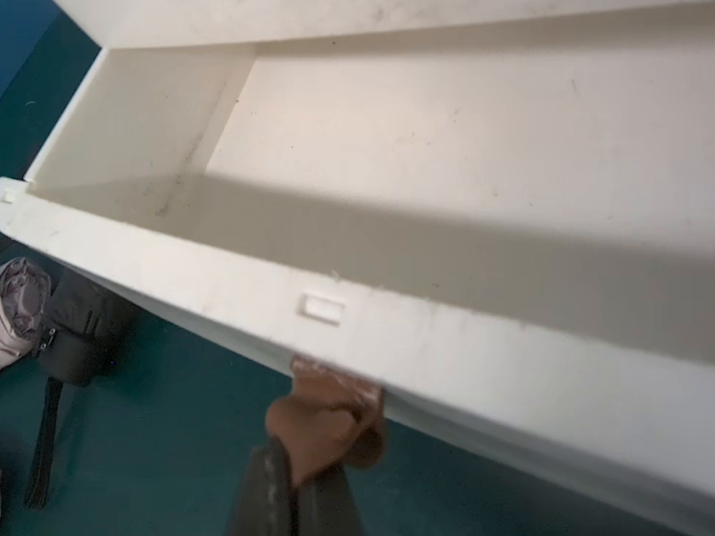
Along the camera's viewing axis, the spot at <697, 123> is thirteen centimetres out.
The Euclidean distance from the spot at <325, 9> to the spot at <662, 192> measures nine centimetres.
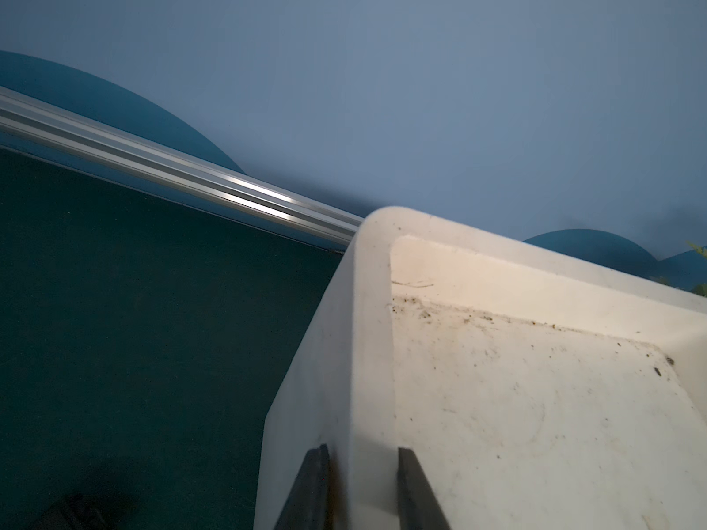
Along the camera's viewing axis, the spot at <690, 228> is forty-two centimetres out.
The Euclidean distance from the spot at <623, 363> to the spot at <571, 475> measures nine centimetres.
